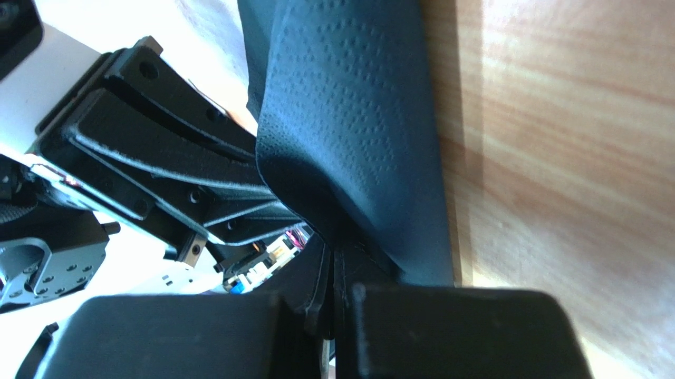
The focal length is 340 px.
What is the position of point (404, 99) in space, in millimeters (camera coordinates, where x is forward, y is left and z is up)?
(74, -16, 20)

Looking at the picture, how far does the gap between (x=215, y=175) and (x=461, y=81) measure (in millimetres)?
115

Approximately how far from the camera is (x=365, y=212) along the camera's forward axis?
112mm

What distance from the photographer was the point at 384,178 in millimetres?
95

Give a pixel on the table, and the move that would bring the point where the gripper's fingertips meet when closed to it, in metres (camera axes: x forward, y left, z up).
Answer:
(571, 158), offset (-0.095, -0.039, 0.022)

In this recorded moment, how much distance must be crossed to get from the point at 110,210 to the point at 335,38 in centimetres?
13.6

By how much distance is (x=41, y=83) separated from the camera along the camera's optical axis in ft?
0.440

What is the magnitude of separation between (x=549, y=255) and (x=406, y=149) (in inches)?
1.60

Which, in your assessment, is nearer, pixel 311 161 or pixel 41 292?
pixel 311 161

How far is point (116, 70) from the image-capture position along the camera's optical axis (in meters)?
0.135

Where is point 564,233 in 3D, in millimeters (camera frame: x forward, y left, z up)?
(68, -47, -9)

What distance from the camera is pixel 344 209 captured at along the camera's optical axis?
0.414 feet

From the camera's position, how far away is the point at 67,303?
26.2 centimetres

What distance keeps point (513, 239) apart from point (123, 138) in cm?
14.0

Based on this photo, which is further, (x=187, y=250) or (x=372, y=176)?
(x=187, y=250)

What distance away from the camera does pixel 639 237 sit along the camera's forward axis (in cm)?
5.4

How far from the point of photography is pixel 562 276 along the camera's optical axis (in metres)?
0.078

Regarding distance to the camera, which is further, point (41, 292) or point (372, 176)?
point (41, 292)
